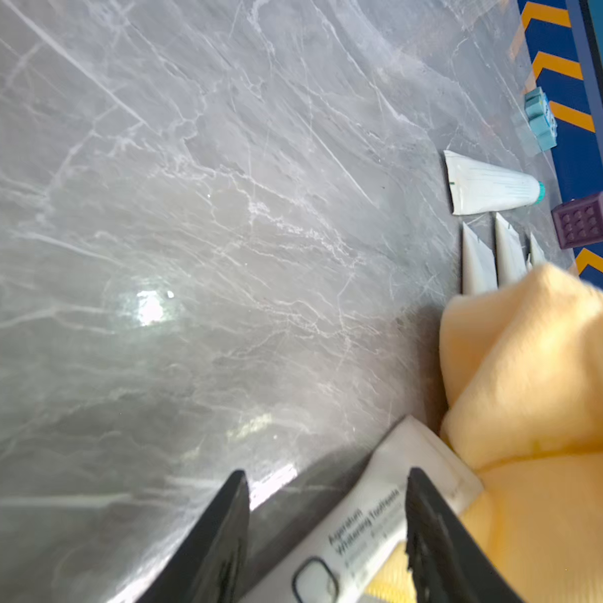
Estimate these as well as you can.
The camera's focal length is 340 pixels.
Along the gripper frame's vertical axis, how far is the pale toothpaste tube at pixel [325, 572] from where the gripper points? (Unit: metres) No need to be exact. down: 0.05
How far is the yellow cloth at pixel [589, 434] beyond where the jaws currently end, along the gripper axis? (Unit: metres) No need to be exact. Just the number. 0.04
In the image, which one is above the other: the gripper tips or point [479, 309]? point [479, 309]
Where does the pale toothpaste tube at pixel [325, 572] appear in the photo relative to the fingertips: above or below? below
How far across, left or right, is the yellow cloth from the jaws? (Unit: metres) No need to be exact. right: 0.11
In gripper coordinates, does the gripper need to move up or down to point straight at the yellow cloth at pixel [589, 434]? down
